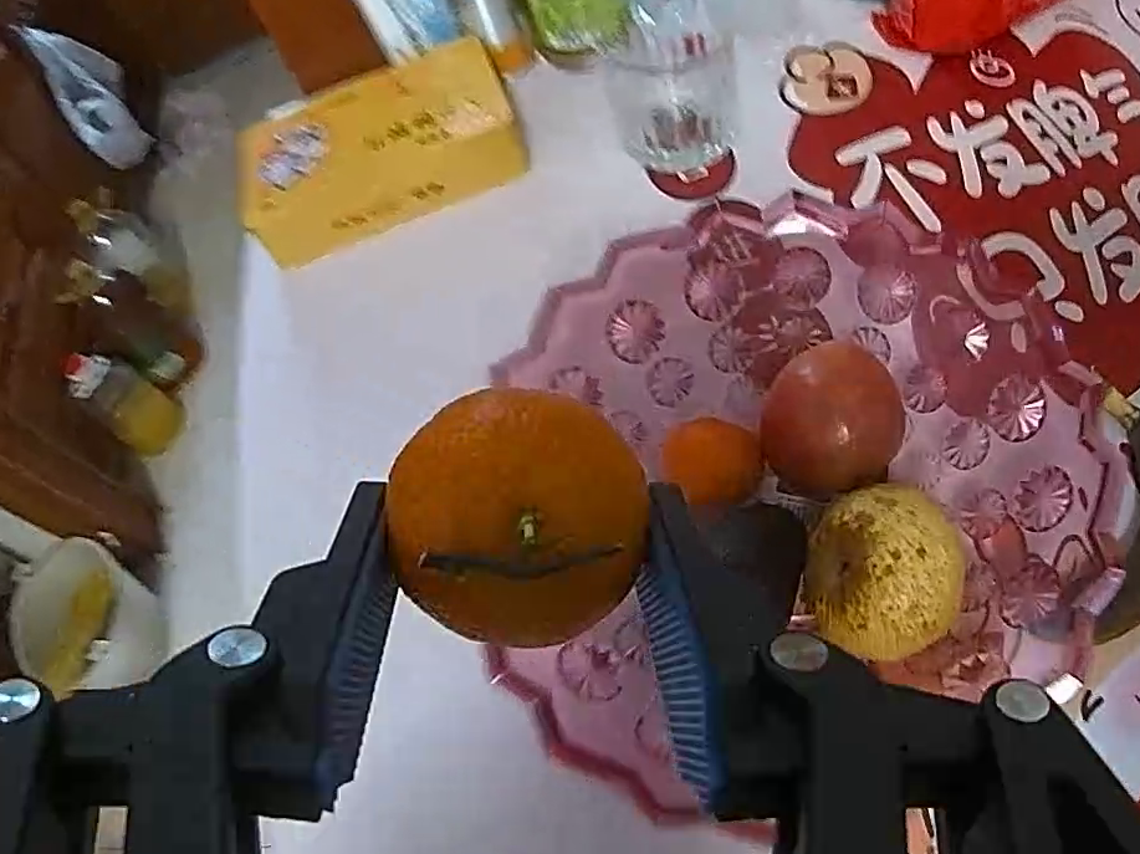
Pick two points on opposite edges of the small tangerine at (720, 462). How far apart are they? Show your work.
Actual size: about 4.5 cm
Edge pixels: (659, 462), (762, 462)
Apparent size = 762 - 659 = 103 px
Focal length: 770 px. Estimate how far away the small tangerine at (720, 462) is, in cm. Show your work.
Depth = focal length * actual size / apparent size = 770 * 4.5 / 103 = 33.6 cm
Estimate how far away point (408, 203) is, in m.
0.478
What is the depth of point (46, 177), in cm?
133.8
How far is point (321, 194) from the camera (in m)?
0.462
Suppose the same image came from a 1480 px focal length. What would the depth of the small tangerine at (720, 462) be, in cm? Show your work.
Depth = focal length * actual size / apparent size = 1480 * 4.5 / 103 = 64.7 cm
